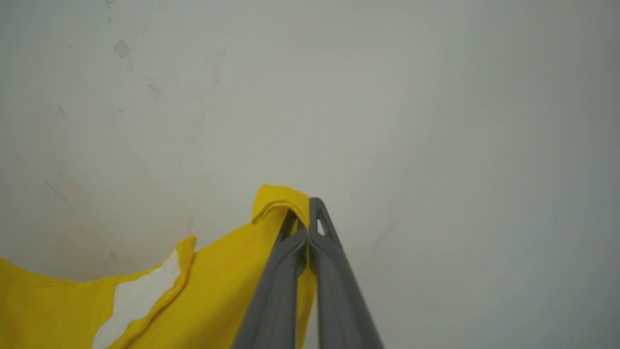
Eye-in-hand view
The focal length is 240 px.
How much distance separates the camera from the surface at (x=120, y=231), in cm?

29.6 centimetres.

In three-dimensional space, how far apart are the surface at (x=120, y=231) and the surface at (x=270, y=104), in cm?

25.0 centimetres.

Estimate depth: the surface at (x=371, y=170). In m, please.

0.254 metres.

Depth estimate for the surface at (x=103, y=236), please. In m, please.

0.306 metres.

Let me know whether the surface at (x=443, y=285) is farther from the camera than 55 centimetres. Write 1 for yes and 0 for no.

0

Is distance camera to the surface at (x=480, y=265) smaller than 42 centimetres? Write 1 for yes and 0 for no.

1

